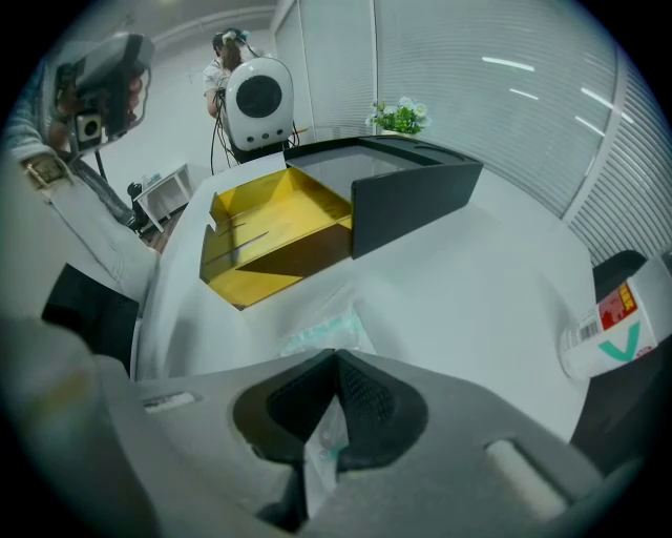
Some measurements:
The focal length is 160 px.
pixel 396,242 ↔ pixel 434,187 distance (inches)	3.0
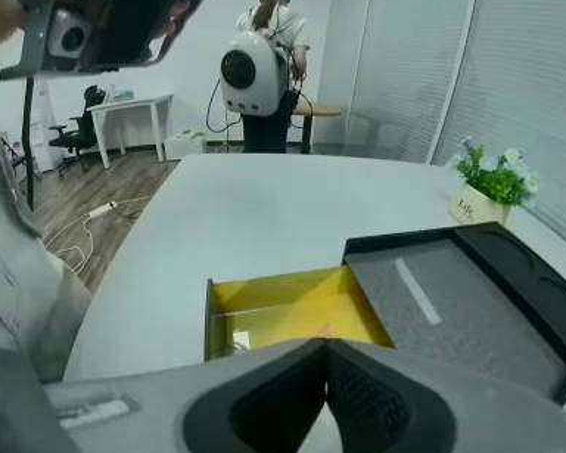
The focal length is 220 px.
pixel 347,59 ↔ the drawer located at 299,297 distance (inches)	91.9
